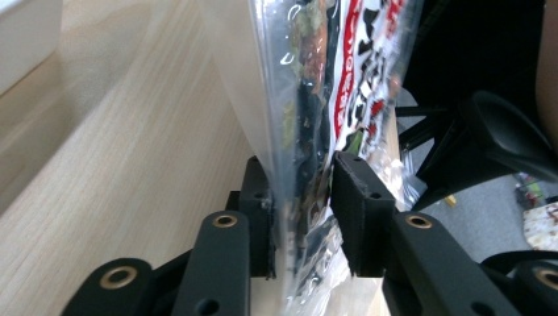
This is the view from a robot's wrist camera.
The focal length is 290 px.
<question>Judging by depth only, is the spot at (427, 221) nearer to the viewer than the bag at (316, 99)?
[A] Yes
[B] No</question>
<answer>A</answer>
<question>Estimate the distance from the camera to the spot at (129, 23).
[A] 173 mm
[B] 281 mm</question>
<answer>A</answer>
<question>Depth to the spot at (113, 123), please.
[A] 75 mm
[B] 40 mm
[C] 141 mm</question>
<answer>C</answer>
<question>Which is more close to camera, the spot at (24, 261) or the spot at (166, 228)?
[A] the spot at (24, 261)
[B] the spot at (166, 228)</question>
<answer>A</answer>
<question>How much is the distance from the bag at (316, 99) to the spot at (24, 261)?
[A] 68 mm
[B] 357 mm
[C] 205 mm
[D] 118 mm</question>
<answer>D</answer>
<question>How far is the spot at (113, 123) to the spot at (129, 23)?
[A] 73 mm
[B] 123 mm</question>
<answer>A</answer>
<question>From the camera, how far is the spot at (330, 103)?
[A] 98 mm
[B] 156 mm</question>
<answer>A</answer>
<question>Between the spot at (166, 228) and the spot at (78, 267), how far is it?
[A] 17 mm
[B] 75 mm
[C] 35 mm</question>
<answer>C</answer>
